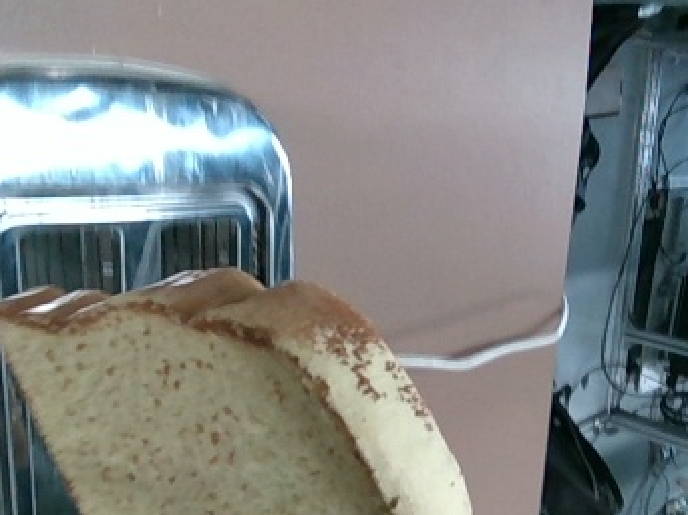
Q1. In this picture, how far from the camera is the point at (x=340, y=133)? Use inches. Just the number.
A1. 23.8

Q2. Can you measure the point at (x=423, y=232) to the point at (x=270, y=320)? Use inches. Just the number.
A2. 21.1

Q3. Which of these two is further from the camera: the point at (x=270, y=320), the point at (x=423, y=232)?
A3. point at (x=423, y=232)

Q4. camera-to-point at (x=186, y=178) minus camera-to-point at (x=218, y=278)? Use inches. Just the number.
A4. 5.2

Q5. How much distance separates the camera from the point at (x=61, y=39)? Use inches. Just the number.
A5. 18.3

